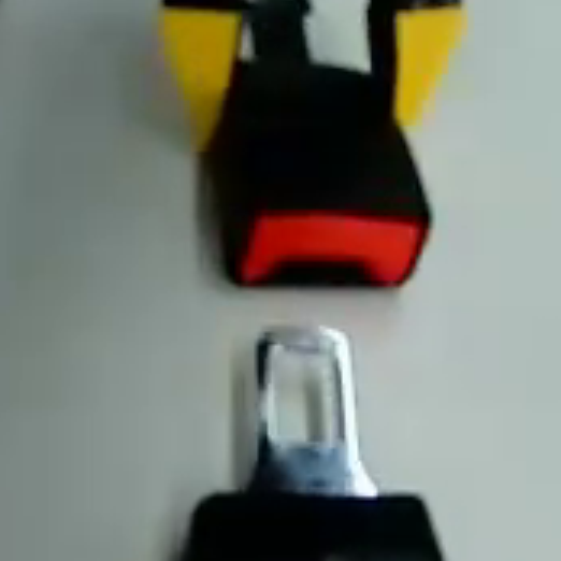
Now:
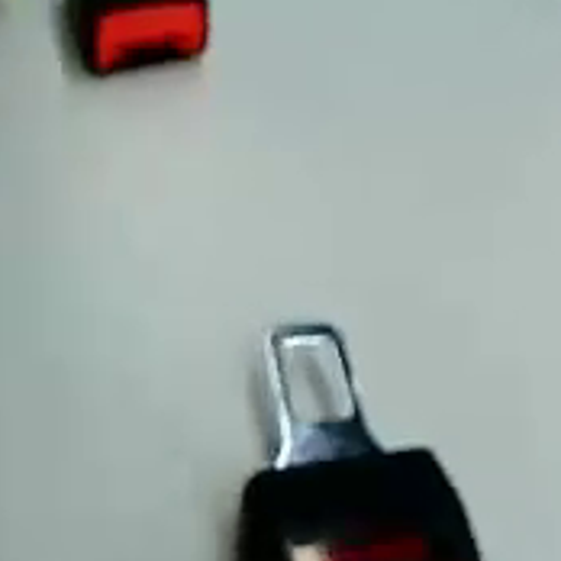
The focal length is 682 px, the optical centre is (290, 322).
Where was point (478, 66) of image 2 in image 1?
out of view
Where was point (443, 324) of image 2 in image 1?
out of view
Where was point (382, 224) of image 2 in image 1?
out of view
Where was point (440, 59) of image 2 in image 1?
out of view
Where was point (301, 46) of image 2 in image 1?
[536, 290]
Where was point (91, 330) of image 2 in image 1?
out of view
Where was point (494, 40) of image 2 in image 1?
out of view
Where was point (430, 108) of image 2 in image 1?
out of view
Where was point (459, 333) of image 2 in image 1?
out of view
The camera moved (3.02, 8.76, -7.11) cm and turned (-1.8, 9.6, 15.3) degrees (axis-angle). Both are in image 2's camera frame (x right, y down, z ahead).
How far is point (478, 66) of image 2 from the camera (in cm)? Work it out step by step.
In image 1: out of view, so can't triangulate
Depth ≈ 29.3 cm
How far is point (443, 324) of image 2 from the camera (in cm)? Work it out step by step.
In image 1: out of view, so can't triangulate
Depth ≈ 20.4 cm
